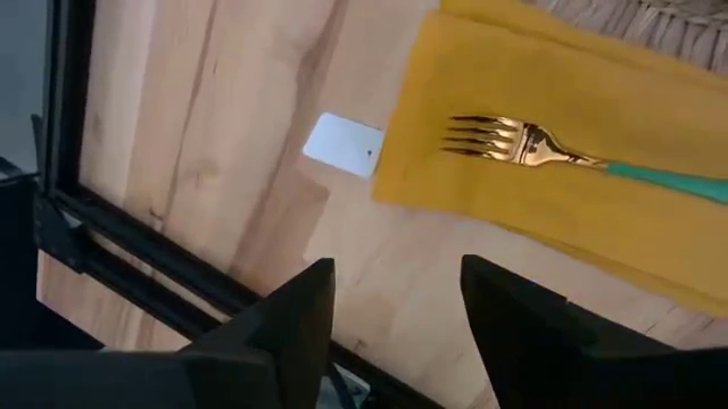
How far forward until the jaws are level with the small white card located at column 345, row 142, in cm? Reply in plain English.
The forward distance from the fingertips along the gripper's axis to the small white card located at column 345, row 142 is 16.2 centimetres.
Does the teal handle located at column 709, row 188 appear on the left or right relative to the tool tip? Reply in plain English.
Measured against the claw, the teal handle located at column 709, row 188 lies right.
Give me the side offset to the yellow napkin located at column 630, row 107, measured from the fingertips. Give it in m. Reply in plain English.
The side-to-side move that centers the gripper on the yellow napkin located at column 630, row 107 is 0.126 metres right.
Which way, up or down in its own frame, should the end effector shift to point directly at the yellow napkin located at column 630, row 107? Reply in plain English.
To aim directly at the yellow napkin located at column 630, row 107, the end effector must shift, in its own frame, up.
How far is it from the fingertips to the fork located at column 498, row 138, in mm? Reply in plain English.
Right now, the fork located at column 498, row 138 is 139 millimetres from the gripper tips.
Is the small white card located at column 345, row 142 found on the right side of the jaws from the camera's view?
no
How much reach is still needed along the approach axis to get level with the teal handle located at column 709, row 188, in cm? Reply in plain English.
The gripper's remaining advance to be level with the teal handle located at column 709, row 188 is 9.1 centimetres.
